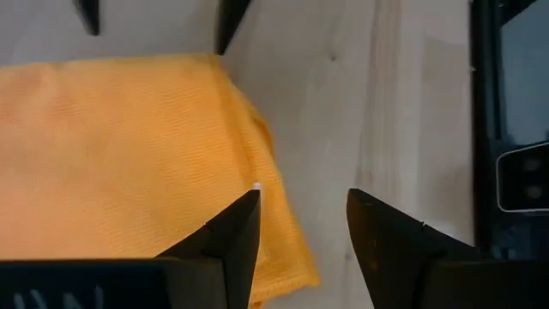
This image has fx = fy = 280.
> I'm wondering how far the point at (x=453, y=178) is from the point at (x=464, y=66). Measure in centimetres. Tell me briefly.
roughly 10.8cm
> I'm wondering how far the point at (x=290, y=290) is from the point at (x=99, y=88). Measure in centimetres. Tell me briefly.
roughly 15.7cm
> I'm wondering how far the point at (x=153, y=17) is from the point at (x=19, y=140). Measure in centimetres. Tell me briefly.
roughly 11.8cm
